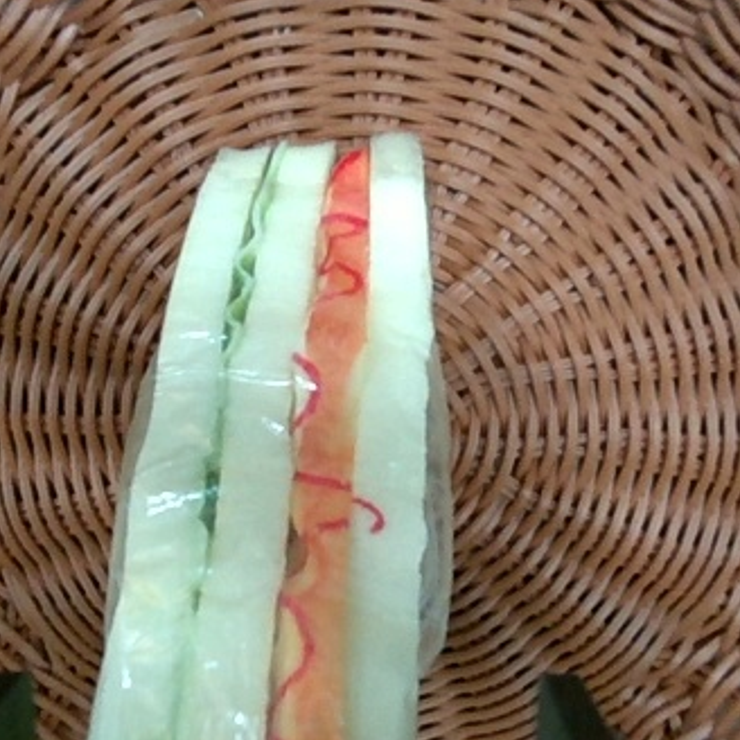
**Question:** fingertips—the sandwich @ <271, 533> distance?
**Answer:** 4 centimeters.

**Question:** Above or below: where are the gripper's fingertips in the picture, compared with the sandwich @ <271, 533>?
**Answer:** Below.

